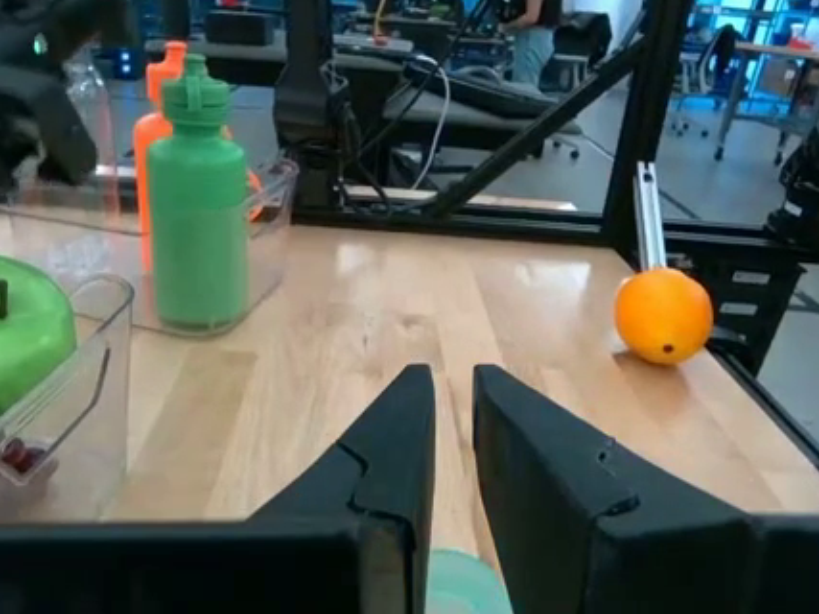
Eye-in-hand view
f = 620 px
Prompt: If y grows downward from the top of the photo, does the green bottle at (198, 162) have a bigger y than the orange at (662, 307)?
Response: no

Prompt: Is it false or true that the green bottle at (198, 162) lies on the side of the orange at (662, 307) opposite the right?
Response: true

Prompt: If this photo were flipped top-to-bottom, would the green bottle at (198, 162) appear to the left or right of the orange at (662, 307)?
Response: left

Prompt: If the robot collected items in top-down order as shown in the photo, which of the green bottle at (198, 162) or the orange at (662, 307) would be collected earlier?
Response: the green bottle

